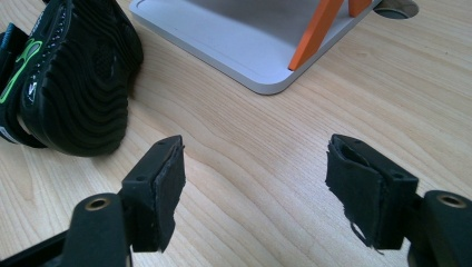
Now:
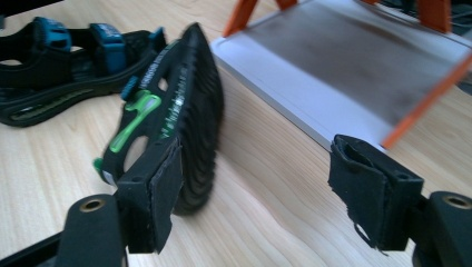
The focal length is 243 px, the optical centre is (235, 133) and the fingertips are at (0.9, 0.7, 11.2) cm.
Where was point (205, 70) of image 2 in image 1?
[93, 11]
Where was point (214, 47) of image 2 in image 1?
[133, 6]
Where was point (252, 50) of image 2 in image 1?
[172, 4]
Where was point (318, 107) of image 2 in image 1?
[233, 45]
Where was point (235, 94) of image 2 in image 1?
[155, 47]
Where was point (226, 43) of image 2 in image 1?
[146, 1]
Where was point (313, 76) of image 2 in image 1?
[229, 18]
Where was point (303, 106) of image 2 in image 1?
[217, 46]
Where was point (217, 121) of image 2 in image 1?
[133, 73]
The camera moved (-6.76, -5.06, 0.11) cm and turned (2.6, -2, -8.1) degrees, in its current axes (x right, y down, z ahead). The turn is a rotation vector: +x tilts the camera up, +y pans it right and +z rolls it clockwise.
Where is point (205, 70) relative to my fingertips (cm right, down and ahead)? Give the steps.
In image 1: (93, 11)
Lens distortion: small
Without the rotation = (93, 11) rotated by (-2.6, 2, 8.1) degrees = (124, 9)
Shift in x = 124 - 205 = -81 px
Pixels from centre = 124 - 235 = -111 px
Depth = (focal length * move right - pixels from centre * move ahead) / shift = (243 * (-6.76) - (-111) * 0.11) / (-81) = (-1642.68 - (-12.21)) / (-81) = -1630.47 / (-81) = 20.1 cm
Right of the camera = (x - centre x) * depth / focal length = (205 - 235) * 20.1 / 243 = -2.5 cm
Down from the camera = (y - centre y) * depth / focal length = (70 - 133) * 20.1 / 243 = -5.2 cm
From the fingertips = (right, down, depth) - fingertips = (-2.5, -5.2, 20.1) - (0.9, 0.7, 11.2) = (-3.4, -5.9, 8.9) cm
If I closed now, would that point be between the fingertips? no
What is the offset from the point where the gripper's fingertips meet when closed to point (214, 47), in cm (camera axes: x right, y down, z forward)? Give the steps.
In image 1: (133, 6)
Lens distortion: small
Without the rotation = (133, 6) rotated by (-2.6, 2, 8.1) degrees = (162, 9)
Shift in x = 162 - 214 = -52 px
Pixels from centre = 162 - 235 = -73 px
Depth = (focal length * move right - pixels from centre * move ahead) / shift = (243 * (-6.76) - (-73) * 0.11) / (-52) = (-1642.68 - (-8.03)) / (-52) = -1634.65 / (-52) = 31.4 cm
Right of the camera = (x - centre x) * depth / focal length = (214 - 235) * 31.4 / 243 = -2.7 cm
Down from the camera = (y - centre y) * depth / focal length = (47 - 133) * 31.4 / 243 = -11.1 cm
From the fingertips = (right, down, depth) - fingertips = (-2.7, -11.1, 31.4) - (0.9, 0.7, 11.2) = (-3.6, -11.8, 20.2) cm
If I closed now, would that point be between the fingertips? no
